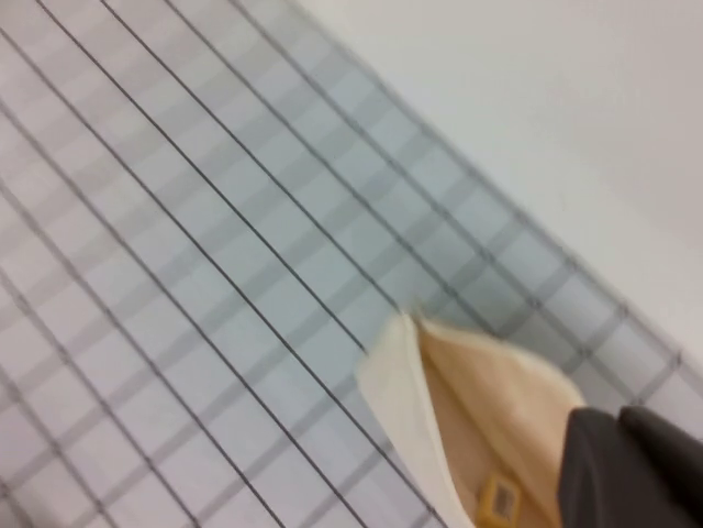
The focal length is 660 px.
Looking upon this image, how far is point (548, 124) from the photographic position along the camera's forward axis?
455 mm

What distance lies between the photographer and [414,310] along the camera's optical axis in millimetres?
497

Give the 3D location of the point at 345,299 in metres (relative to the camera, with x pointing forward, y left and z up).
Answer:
(0.497, 0.003, -0.016)

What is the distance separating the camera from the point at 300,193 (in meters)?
0.530

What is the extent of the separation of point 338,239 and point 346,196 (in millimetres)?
38

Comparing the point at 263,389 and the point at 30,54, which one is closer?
the point at 263,389

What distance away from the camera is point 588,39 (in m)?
0.384

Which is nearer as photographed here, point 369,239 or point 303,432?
point 303,432

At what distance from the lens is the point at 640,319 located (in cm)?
50.3

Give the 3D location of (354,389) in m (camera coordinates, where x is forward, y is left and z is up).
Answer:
(0.471, -0.003, -0.079)

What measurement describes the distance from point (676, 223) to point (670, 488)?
1.241ft

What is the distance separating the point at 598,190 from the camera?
0.460 metres

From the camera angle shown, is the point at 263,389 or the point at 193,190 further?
the point at 193,190

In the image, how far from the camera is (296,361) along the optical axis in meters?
0.478

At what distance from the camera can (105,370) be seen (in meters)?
0.467

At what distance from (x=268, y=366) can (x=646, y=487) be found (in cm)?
39.9

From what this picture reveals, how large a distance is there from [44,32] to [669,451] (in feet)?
2.007

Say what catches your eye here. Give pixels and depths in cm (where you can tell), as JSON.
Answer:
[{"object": "small tan eraser", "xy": [497, 501], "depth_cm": 42.0}, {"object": "pencil case", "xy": [398, 402]}]
